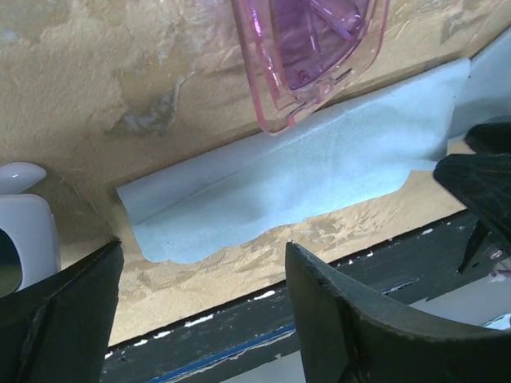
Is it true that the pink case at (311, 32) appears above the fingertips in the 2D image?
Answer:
Yes.
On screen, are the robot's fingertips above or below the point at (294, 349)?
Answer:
In the image, the robot's fingertips are above the point at (294, 349).
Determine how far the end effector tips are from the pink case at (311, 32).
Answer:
From the end effector fingertips to the pink case it is 0.091 m.
